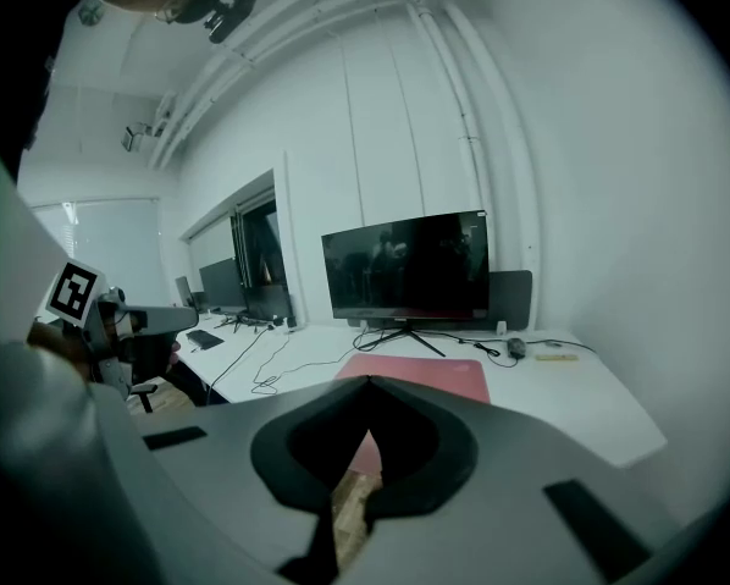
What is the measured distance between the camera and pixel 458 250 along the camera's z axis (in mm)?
544

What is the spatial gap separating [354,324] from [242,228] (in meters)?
1.479

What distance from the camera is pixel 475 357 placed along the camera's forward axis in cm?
54.2

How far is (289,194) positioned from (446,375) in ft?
4.043

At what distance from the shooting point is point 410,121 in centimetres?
67.9

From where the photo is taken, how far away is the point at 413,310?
659 mm

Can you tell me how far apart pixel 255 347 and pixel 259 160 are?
1266mm

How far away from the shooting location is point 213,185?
1342 mm

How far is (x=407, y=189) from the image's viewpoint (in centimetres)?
77.9

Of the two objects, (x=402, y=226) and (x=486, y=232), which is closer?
(x=486, y=232)

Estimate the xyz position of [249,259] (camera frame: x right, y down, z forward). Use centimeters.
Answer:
(-111.1, -31.1, 160.8)

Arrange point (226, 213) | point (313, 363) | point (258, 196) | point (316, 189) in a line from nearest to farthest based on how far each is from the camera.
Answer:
point (313, 363) → point (316, 189) → point (258, 196) → point (226, 213)

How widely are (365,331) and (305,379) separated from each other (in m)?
0.373

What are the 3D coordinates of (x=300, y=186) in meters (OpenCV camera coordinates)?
(-0.389, -0.634, 0.986)

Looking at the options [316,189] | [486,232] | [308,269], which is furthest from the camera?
[308,269]

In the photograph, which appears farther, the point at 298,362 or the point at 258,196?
the point at 258,196

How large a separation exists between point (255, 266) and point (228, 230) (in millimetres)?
479

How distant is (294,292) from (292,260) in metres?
0.202

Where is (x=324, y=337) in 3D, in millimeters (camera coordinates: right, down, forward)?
(-201, 221, 884)

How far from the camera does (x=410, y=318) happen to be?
2.202 feet

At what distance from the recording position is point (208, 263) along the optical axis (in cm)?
185.4

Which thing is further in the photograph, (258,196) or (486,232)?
(258,196)

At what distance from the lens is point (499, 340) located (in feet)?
1.959
